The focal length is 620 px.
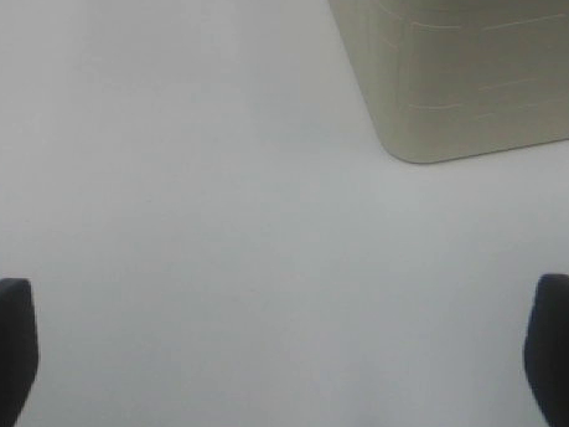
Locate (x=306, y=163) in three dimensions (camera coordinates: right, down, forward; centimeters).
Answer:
(1.7, -3.7, 45.6)

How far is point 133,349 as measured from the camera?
379 millimetres

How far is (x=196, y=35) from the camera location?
0.545 m

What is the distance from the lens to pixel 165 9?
0.569 m

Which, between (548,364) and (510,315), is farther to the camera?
(510,315)

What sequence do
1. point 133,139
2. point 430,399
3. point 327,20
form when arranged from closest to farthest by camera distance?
point 430,399 < point 133,139 < point 327,20

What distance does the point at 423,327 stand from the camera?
380mm

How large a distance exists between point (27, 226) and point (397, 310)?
10.07 inches

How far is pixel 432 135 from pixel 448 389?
16.0 centimetres

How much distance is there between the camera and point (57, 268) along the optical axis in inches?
16.25

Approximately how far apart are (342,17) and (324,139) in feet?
0.346

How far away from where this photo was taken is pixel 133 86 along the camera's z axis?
0.510 meters

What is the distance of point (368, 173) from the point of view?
448 mm

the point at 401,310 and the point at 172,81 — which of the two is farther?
the point at 172,81

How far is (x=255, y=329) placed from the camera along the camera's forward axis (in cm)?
38.3

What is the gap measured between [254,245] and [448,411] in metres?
0.153

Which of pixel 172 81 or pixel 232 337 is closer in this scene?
pixel 232 337

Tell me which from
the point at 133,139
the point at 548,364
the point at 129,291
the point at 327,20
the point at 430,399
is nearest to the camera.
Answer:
the point at 548,364

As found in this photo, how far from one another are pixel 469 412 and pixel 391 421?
43 mm

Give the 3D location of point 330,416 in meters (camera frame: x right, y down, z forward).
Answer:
(0.025, 0.110, 0.352)

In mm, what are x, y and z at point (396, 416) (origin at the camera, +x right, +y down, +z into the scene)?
(61, 110, 351)

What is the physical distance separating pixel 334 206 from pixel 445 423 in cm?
15.4

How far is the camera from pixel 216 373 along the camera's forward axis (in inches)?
14.53
